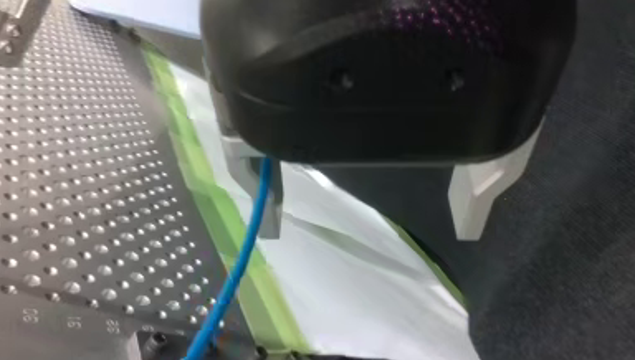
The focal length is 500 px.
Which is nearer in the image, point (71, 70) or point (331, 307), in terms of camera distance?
point (331, 307)

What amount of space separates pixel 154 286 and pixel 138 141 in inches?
8.15

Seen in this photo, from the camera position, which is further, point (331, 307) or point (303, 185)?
point (303, 185)

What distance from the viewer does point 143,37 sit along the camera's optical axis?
0.832 m

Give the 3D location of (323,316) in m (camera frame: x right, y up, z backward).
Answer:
(0.005, -0.113, -0.411)

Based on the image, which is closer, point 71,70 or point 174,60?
point 71,70

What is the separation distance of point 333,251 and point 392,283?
100 millimetres

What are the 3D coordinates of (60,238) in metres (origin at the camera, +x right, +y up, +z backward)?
(-0.151, -0.035, -0.300)

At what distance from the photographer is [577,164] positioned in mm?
585

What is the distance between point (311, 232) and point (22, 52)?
40.1cm

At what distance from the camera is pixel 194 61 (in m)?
0.907

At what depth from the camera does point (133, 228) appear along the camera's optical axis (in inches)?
13.81

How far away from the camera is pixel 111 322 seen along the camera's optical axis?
0.265m

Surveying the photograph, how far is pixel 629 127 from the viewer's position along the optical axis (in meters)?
0.543

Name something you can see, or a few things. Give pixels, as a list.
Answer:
- blue cable (242,260)

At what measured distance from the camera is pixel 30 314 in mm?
239

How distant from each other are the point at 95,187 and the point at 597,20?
23.83 inches

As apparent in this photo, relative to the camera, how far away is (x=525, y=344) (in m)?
0.541
